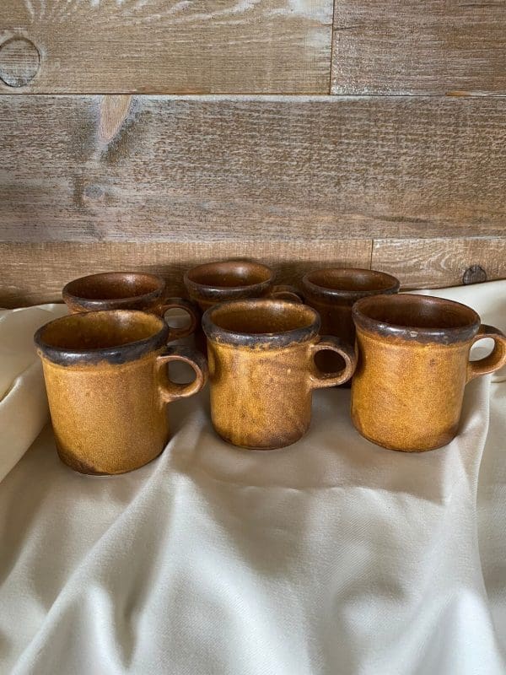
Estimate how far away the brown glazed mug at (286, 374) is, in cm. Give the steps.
Opposite edges: (207, 369), (355, 369)
Actual span ≈ 15.5 cm
Span in pixels = 355 - 207 = 148 px
Focal length ≈ 550 px
Distance from the camera = focal length × actual span / span in pixels = 550 × 15.5 / 148 = 57.6 cm
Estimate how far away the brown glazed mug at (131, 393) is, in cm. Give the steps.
Opposite edges: (44, 380), (206, 380)
Actual span ≈ 15.9 cm
Span in pixels = 206 - 44 = 162 px
Distance from the camera = focal length × actual span / span in pixels = 550 × 15.9 / 162 = 54.0 cm
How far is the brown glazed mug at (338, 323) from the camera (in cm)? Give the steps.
Opposite edges: (335, 267), (335, 372)
Actual span ≈ 13.4 cm
Span in pixels = 372 - 267 = 105 px
Distance from the camera = focal length × actual span / span in pixels = 550 × 13.4 / 105 = 70.2 cm
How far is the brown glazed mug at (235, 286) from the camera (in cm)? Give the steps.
Opposite edges: (189, 299), (290, 287)
Actual span ≈ 14.0 cm
Span in pixels = √((290 - 189)² + (299 - 287)²) = 102 px
Distance from the camera = focal length × actual span / span in pixels = 550 × 14.0 / 102 = 75.5 cm
